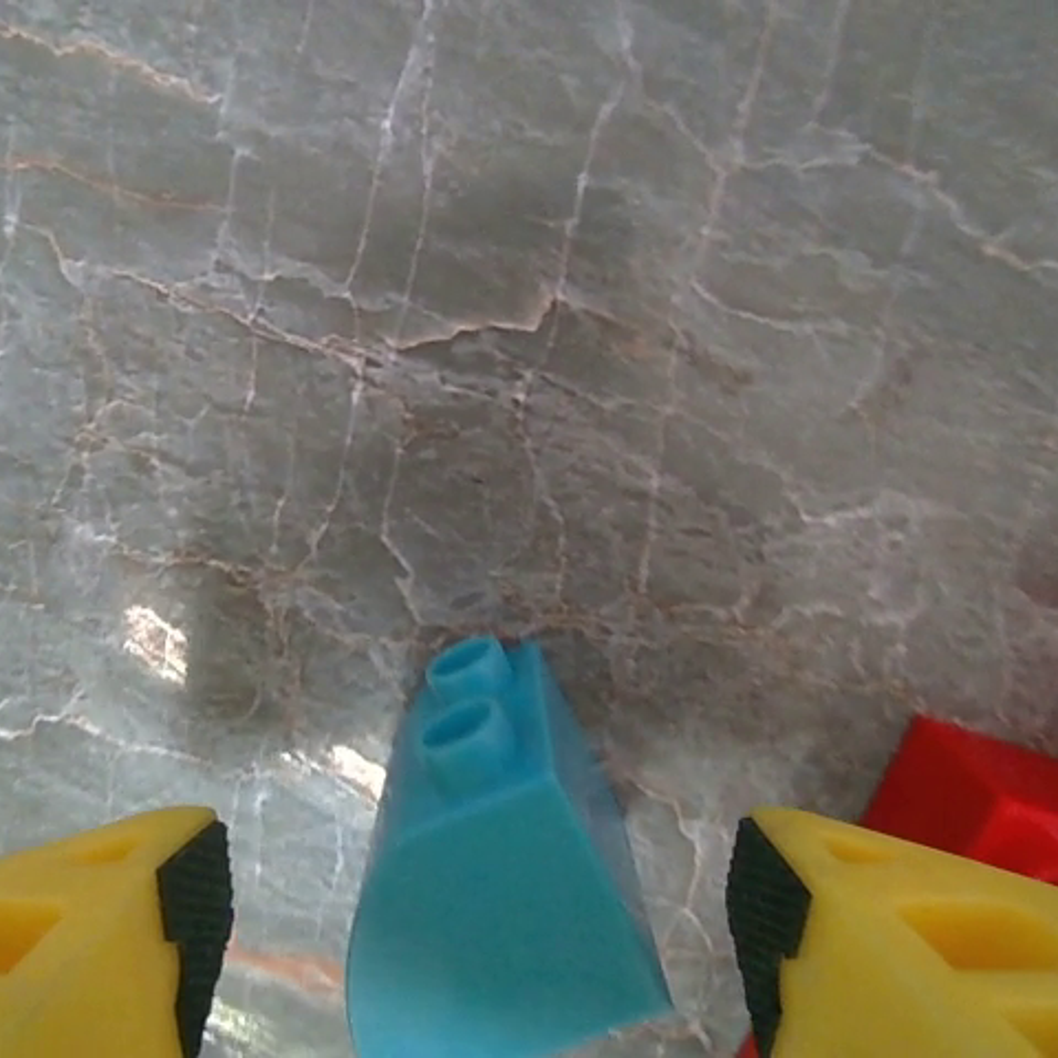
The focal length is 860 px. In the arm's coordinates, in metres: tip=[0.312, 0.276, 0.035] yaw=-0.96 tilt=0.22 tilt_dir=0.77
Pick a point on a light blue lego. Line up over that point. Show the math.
Light blue lego: pixel (501, 937)
Going straight down, the gripper lands at: (479, 845)
Offset right in the image ≈ 0.004 m
Offset up in the image ≈ 0.000 m
Image right, in the arm's axes = (cos(yaw), sin(yaw)) = (cos(-0.96), sin(-0.96)) = (0.574, -0.819)
Image up, in the arm's axes = (-sin(yaw), cos(yaw)) = (0.819, 0.574)
Move = offset right × image right + offset up × image up = 0.004 × (0.574, -0.819) + 0.000 × (0.819, 0.574) = (0.002, -0.003) m
Target = tip + move = (0.312, 0.276) + (0.002, -0.003) = (0.314, 0.273) m
Distance to move = √(0.002² + (-0.003)²) = 0.004 m
Lined up to begin with (within 0.02 m)? 0.004 < 0.02, so yes
